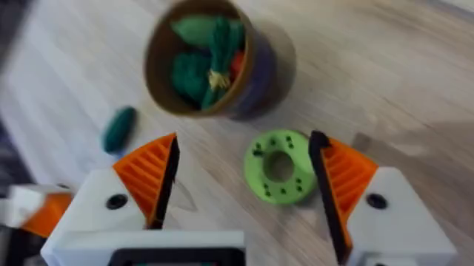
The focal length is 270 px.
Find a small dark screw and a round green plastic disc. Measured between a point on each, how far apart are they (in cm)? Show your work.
Small dark screw: pixel (117, 200), depth: about 14.7 cm
Round green plastic disc: pixel (282, 140), depth: about 30.6 cm
Difference in the image plane: about 11.7 cm
Depth difference = 30.6 - 14.7 = 15.9 cm
Distance = sqrt(difference in the image plane^2 + depth difference^2) = sqrt(11.7^2 + 15.9^2) = 19.7 cm
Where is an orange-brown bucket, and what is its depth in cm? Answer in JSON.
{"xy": [239, 100], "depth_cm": 27.7}
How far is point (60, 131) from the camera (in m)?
0.566
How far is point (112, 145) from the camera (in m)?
0.447
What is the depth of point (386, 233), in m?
0.124
